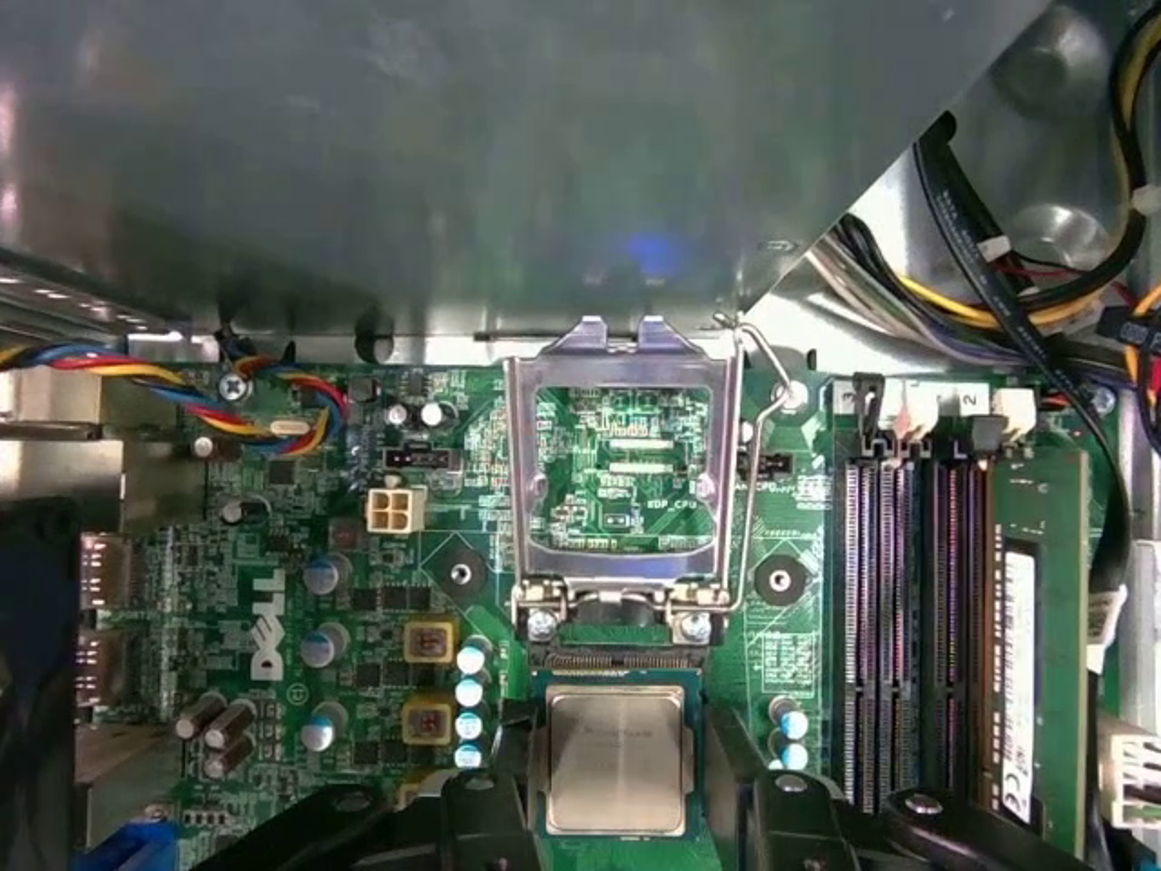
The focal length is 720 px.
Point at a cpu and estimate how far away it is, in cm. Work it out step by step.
Pixel: (617, 764)
Edge pixels: (618, 685), (618, 835)
Apparent size = 835 − 685 = 150 px
True size ≈ 3.1 cm
Depth = focal length × true size / apparent size = 720 × 3.1 / 150 = 14.9 cm
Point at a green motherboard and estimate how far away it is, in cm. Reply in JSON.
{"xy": [361, 543], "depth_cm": 17.0}
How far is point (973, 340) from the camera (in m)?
0.161
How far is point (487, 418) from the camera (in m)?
0.171
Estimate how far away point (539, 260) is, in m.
0.113
